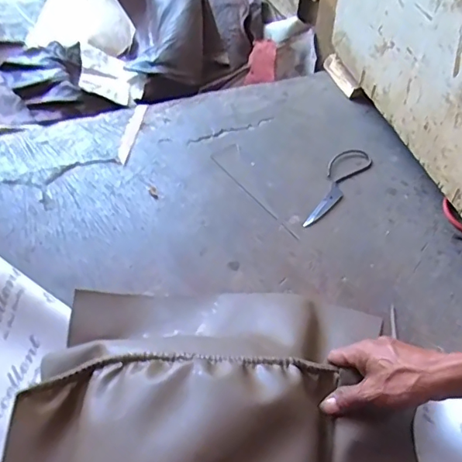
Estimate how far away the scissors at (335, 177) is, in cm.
78.1
